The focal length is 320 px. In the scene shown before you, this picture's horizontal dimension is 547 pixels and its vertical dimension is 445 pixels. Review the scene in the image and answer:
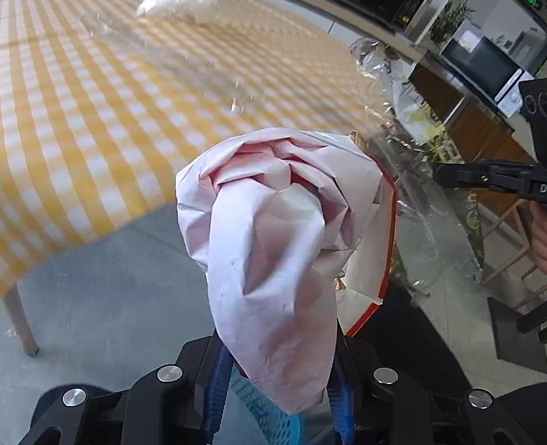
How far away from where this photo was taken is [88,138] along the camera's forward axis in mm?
152

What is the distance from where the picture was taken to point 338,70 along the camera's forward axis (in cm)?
39.8

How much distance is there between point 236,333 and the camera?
0.078 metres

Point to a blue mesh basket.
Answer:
[271, 430]

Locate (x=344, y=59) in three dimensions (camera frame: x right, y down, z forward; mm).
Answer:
(112, -261, 458)

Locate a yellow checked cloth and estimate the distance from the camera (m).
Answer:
[37,101], 0.156 m

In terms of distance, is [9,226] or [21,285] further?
[21,285]

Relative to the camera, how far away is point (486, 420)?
0.173 ft

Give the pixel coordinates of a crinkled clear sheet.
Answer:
(406,144)

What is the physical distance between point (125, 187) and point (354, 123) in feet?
0.728

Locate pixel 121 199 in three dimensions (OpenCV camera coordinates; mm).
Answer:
(-76, -12, 148)

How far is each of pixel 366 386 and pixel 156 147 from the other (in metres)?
0.155

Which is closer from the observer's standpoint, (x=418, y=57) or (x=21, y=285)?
(x=21, y=285)

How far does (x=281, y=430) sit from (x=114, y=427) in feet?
2.018

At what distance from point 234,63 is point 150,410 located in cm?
29.9

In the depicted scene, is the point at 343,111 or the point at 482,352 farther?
the point at 482,352

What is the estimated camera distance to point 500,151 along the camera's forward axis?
1764 mm

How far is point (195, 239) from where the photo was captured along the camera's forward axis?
91 mm

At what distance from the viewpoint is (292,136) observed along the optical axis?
0.297 feet

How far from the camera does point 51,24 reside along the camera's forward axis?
24.4cm

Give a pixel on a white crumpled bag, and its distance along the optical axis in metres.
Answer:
(175, 0), 0.290 metres
